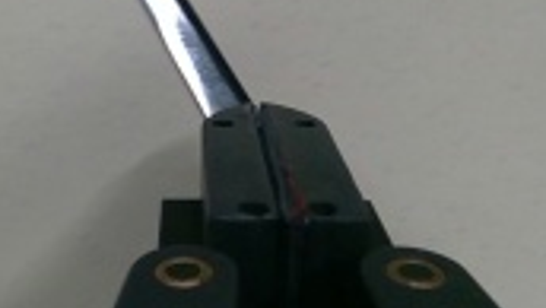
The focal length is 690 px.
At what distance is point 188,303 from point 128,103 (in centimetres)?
6.0

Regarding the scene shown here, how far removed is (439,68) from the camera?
0.438 ft

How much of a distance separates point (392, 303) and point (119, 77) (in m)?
0.070

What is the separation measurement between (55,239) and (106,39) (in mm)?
38

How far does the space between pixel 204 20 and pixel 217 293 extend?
7.1 centimetres

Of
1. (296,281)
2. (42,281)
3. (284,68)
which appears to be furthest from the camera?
(284,68)

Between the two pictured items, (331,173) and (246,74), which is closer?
(331,173)

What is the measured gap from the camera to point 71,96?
118 mm

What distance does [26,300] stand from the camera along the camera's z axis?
4.14 inches

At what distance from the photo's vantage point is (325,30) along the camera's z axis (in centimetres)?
13.1

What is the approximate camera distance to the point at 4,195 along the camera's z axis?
11.0 cm

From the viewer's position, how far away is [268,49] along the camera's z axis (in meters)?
0.128

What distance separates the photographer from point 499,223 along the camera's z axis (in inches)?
4.95

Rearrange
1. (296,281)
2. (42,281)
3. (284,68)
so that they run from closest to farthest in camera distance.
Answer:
(296,281), (42,281), (284,68)

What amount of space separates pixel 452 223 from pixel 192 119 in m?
0.049

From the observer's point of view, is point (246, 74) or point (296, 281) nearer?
point (296, 281)

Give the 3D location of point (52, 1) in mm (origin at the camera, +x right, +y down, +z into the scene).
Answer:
(-41, -28, 123)

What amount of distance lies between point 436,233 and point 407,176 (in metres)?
0.011

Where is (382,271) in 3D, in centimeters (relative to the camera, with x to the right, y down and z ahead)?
(1.1, 1.2, 7.4)

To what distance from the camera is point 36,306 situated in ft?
0.345

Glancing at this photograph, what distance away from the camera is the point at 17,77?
0.117 metres

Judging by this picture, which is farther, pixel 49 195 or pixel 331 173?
pixel 49 195

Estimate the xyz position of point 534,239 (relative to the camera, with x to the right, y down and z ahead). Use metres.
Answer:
(0.045, 0.015, 0.126)
